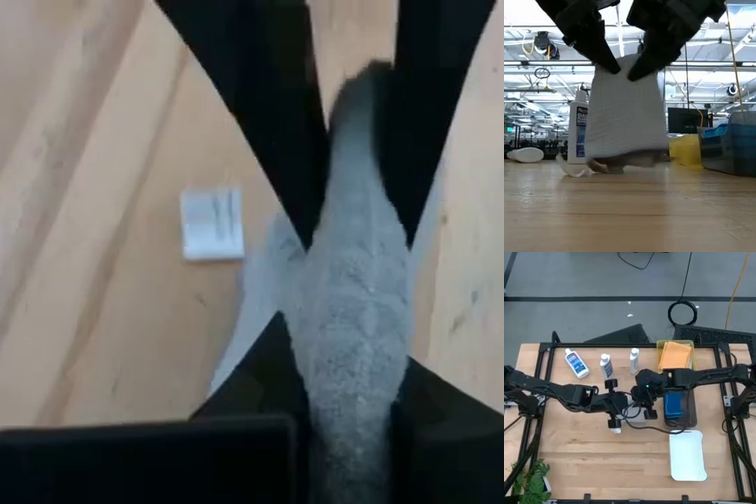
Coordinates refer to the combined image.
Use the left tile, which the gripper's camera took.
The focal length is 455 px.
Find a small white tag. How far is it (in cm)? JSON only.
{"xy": [210, 226], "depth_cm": 26.5}
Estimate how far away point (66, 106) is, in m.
0.29
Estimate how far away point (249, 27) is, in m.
0.07
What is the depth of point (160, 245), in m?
0.26
